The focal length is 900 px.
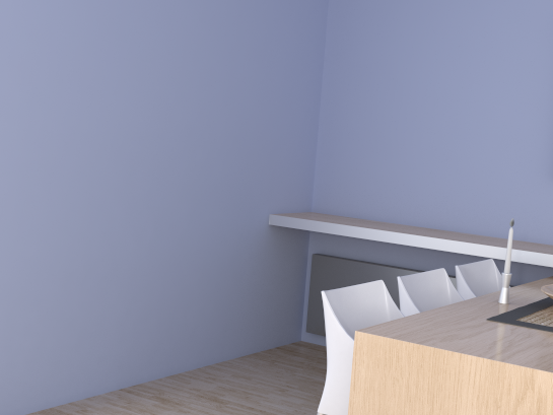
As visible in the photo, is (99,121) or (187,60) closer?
(99,121)

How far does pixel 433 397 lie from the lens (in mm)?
2719

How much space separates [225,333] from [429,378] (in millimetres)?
2550

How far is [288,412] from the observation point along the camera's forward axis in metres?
4.30

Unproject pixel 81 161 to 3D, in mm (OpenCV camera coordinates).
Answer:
(-878, -206, 4133)

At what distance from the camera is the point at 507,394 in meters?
2.58

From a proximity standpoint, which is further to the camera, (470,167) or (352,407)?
(470,167)

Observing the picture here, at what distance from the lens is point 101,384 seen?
14.4 ft

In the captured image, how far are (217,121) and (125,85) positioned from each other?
28.1 inches

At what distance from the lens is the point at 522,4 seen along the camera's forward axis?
16.1ft

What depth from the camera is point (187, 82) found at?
4654 millimetres

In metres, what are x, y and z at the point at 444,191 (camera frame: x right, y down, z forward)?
(0.98, -0.09, 5.21)

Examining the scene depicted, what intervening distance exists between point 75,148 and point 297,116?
5.79ft

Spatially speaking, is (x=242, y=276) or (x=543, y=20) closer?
(x=543, y=20)

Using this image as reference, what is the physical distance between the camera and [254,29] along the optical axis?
199 inches

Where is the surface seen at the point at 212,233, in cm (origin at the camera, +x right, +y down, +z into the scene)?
(-35, 15, 496)

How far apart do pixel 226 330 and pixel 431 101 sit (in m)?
1.78

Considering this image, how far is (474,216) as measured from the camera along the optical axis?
5.11m

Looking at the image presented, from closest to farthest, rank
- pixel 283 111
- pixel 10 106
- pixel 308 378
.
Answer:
pixel 10 106, pixel 308 378, pixel 283 111

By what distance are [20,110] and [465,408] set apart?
88.4 inches

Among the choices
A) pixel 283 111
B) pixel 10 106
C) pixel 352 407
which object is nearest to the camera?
pixel 352 407

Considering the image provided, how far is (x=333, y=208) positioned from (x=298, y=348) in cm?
90

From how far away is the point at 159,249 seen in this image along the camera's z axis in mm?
4621
